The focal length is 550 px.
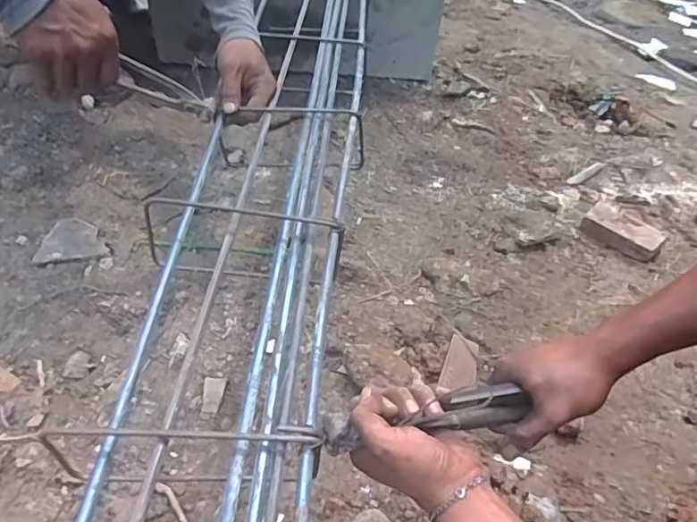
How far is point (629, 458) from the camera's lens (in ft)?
2.07

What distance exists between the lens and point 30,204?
86.2 cm

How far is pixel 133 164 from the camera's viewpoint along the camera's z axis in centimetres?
95.5

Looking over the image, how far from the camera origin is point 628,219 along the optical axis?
91.0 centimetres

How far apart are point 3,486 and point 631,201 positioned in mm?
1043

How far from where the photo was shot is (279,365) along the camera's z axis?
0.44 metres

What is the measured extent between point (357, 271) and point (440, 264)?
0.13 m

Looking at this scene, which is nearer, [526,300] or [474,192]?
[526,300]

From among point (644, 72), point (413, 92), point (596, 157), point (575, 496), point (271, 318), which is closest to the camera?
point (271, 318)

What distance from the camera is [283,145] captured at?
1.03 m

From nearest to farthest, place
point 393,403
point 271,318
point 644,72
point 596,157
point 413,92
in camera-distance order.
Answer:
point 393,403 → point 271,318 → point 596,157 → point 413,92 → point 644,72

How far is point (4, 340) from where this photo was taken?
0.68 m

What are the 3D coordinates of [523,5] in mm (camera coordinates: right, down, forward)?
(538, -786, 1680)

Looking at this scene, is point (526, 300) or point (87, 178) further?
point (87, 178)

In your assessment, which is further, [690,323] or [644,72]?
[644,72]

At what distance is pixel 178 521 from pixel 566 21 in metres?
1.68

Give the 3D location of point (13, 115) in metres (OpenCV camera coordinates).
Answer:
(-0.642, -0.279, 1.046)

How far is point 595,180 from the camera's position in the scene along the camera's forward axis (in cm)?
103.3

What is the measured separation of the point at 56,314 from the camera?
715 mm

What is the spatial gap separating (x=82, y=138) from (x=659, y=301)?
982mm

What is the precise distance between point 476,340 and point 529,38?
108.9 cm

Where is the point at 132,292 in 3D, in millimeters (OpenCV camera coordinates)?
(-300, 44, 758)

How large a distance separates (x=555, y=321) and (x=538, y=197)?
1.005 feet
